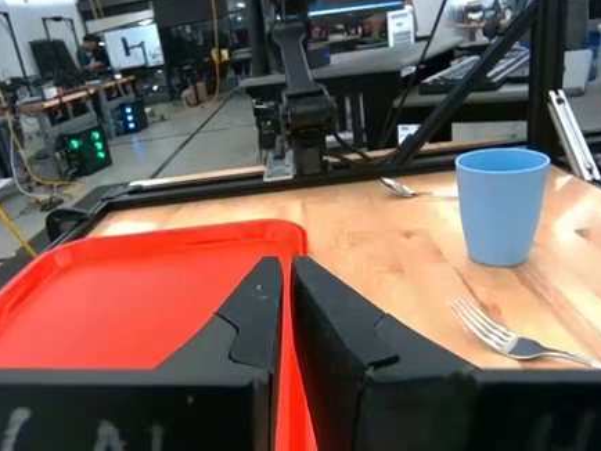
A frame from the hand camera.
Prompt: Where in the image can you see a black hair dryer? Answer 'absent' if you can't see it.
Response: absent

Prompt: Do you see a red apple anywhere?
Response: No.

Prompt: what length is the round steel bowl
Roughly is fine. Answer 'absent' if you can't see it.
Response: absent

Prompt: What's the physical length of the cup? Roughly is fine. Answer 'absent' if you can't see it.
Response: About 0.12 m.

